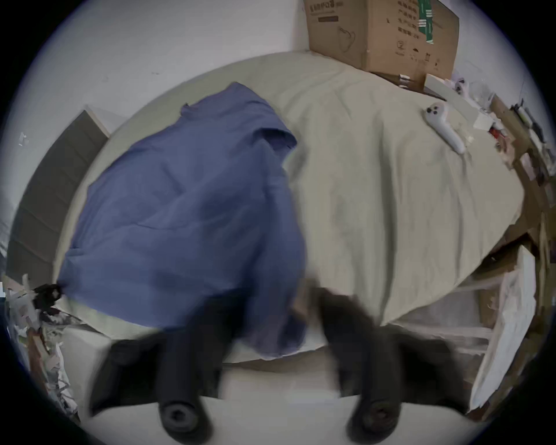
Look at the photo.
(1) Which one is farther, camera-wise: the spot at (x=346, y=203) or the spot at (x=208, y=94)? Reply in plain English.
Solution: Between the spot at (x=346, y=203) and the spot at (x=208, y=94), the greater distance from the camera belongs to the spot at (x=208, y=94).
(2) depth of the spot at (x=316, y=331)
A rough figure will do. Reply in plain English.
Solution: From where the picture was taken, the spot at (x=316, y=331) is about 10 centimeters away.
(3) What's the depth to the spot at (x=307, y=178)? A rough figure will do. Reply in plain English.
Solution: The spot at (x=307, y=178) sits 16 centimeters from the camera.
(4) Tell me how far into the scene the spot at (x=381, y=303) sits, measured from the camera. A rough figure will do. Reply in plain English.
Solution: The spot at (x=381, y=303) sits 10 centimeters from the camera.
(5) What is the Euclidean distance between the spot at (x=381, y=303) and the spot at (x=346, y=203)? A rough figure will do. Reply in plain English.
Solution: The vector from the spot at (x=381, y=303) to the spot at (x=346, y=203) has a length of 9 centimeters.
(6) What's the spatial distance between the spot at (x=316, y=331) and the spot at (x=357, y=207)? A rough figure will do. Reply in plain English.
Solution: The spot at (x=357, y=207) lies at a distance from the spot at (x=316, y=331) of about 11 centimeters.
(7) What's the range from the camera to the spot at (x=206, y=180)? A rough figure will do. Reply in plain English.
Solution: The depth at the spot at (x=206, y=180) is 21 centimeters.
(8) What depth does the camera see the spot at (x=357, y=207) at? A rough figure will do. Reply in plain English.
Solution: The spot at (x=357, y=207) appears at a camera distance of 14 centimeters.
